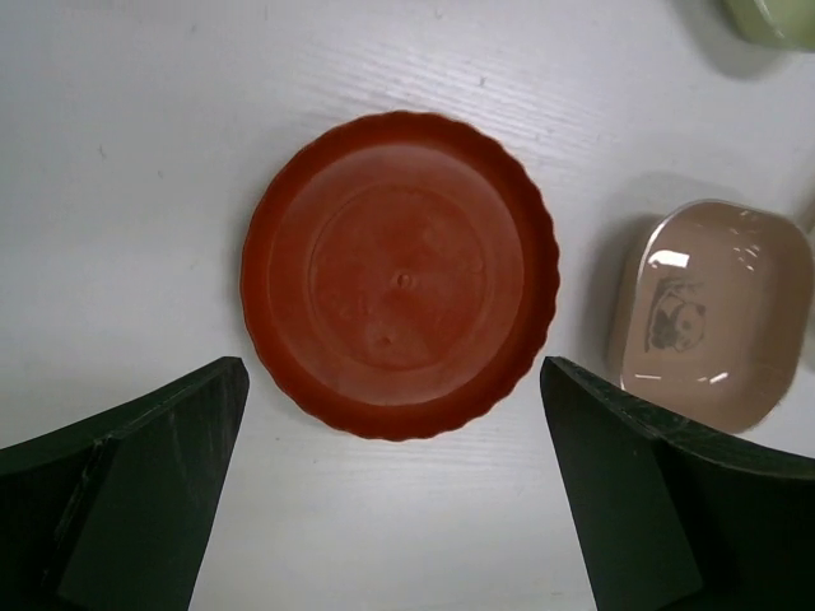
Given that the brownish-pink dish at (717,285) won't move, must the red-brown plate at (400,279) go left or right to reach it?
Right.
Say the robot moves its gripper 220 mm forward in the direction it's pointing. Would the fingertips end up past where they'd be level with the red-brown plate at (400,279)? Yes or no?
Yes.
